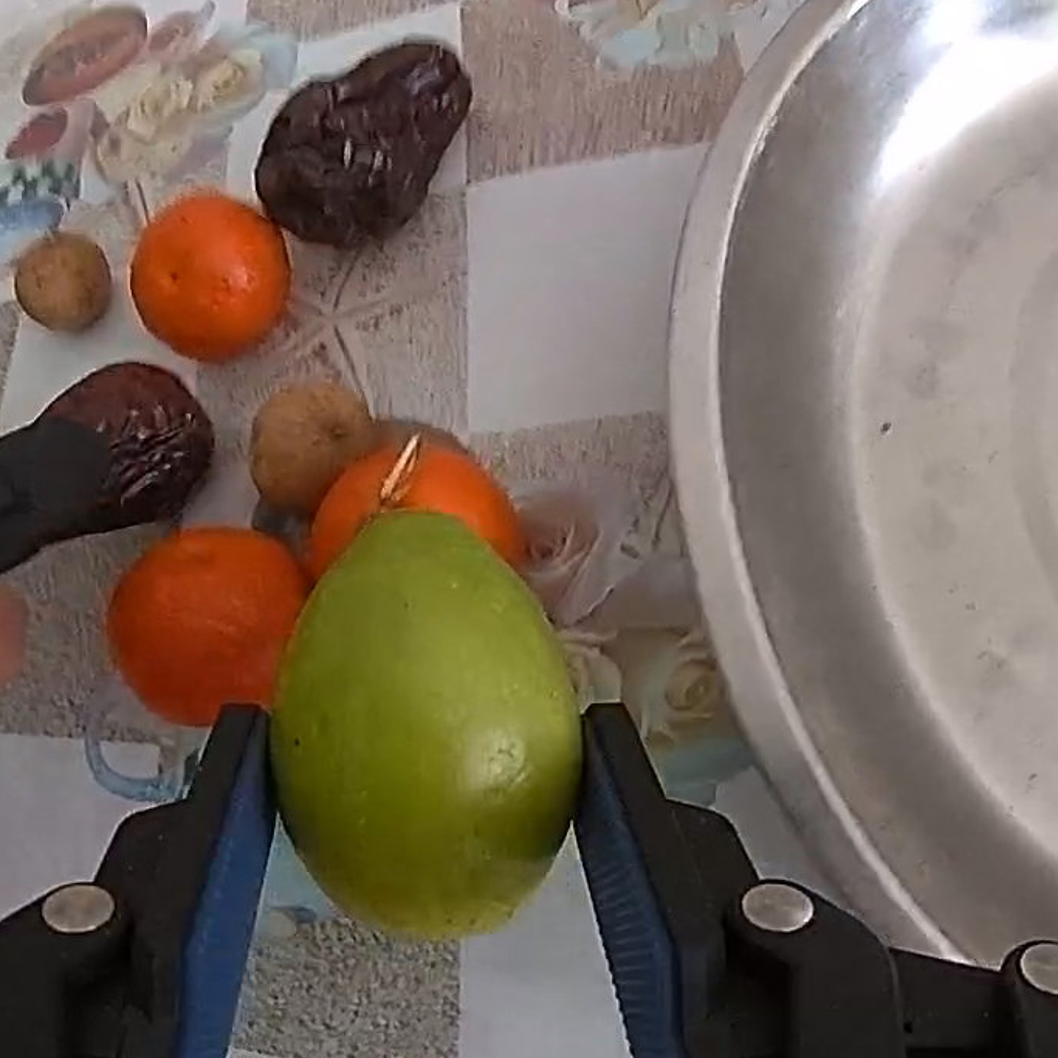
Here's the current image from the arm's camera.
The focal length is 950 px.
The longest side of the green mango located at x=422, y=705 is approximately 0.054 m.
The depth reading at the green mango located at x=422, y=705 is 0.105 m.
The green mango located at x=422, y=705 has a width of 0.038 m.
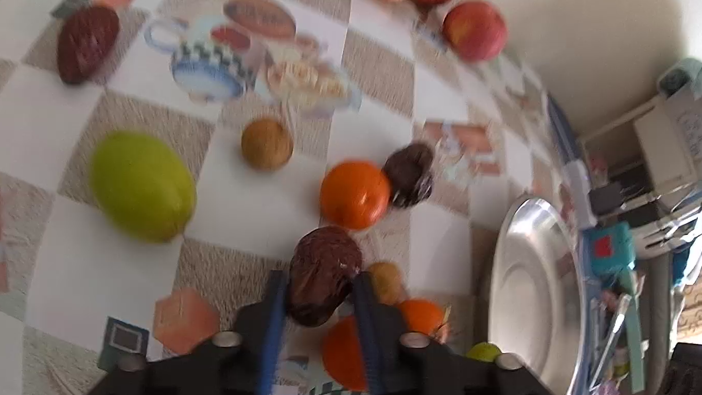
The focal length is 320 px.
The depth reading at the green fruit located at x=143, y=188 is 0.101 m.
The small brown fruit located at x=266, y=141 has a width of 0.025 m.
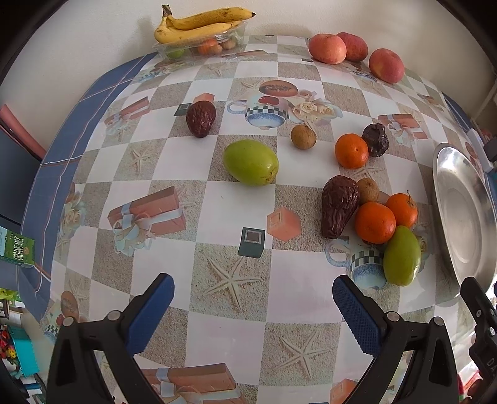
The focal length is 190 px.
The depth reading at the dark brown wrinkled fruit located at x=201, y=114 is 0.182 m.
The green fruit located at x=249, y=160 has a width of 0.050 m.
